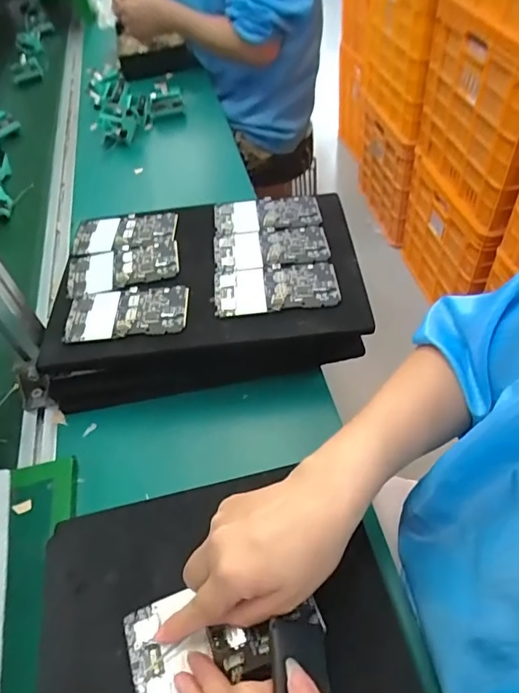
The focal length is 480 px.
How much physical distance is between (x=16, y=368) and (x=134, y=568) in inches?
11.01

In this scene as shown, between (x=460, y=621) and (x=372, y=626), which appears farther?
(x=372, y=626)

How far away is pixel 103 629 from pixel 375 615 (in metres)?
0.203

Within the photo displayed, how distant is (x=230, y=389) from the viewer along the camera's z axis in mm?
525

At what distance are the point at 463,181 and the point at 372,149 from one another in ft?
1.246

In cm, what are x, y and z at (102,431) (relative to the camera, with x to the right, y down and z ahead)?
(-16.8, 9.1, 50.9)

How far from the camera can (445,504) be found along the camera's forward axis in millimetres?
341

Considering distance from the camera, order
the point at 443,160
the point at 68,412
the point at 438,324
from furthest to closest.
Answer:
the point at 443,160 → the point at 68,412 → the point at 438,324

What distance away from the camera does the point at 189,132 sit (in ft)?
2.828

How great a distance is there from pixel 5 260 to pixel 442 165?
0.979 m

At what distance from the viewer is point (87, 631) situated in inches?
13.31

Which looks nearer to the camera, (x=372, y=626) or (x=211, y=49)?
(x=372, y=626)

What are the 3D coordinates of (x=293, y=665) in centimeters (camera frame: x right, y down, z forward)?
(2.0, 18.5, 27.6)

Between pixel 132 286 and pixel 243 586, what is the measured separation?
0.349 metres

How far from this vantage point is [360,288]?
0.501 meters

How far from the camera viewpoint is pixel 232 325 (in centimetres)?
47.9

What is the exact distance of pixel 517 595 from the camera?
10.25 inches

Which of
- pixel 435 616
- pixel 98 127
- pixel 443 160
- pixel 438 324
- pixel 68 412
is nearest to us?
pixel 435 616

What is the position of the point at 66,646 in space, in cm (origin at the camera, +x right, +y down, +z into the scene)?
(-13.6, 21.1, 33.5)

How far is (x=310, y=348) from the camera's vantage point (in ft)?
1.584

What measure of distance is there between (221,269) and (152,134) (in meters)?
0.474

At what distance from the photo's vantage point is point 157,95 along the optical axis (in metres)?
0.879

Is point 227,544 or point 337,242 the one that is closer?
point 227,544
